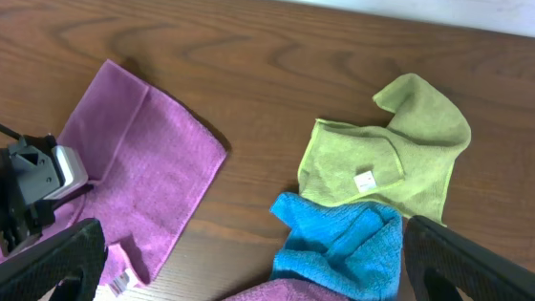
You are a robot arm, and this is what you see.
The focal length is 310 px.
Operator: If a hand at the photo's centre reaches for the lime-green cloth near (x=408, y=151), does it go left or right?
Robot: Right.
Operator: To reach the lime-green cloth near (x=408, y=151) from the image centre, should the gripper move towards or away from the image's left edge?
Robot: Away from.
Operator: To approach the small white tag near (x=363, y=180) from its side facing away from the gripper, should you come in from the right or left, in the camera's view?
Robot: Right.
